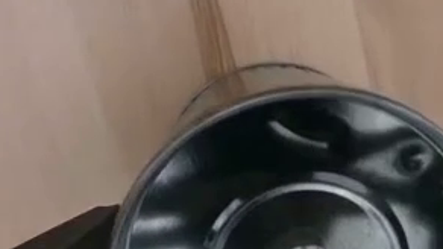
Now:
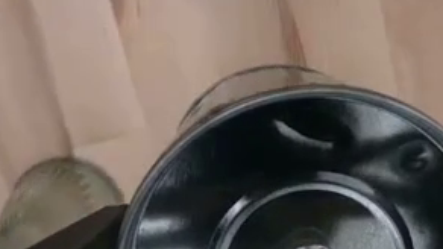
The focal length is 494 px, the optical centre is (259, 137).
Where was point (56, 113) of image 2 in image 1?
out of view
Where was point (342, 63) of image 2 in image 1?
[285, 38]
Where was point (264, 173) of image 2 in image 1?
moved
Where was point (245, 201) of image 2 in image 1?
moved
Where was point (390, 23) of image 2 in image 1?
out of view
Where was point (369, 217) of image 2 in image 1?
moved
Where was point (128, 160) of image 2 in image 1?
out of view
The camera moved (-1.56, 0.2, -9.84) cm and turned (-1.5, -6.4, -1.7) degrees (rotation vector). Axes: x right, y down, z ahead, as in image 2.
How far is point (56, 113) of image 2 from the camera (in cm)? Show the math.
Same point in image 1: out of view, so can't triangulate
Depth ≈ 28.0 cm
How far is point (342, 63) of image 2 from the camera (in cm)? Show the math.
Same point in image 1: (285, 38)
Lens distortion: small
With the camera's turn undone = (285, 38) rotated by (1.5, 6.4, 1.7) degrees = (344, 25)
Disparity in y = 25 − 63 = -38 px
Pixels from centre = 25 − 137 = -112 px
Depth = (focal length × move down − pixels from centre × move ahead) / disparity = (494 × 0.2 − (-112) × (-9.84)) / (-38) = (98.8 − 1102.08) / (-38) = -1003.28 / (-38) = 26.4 cm
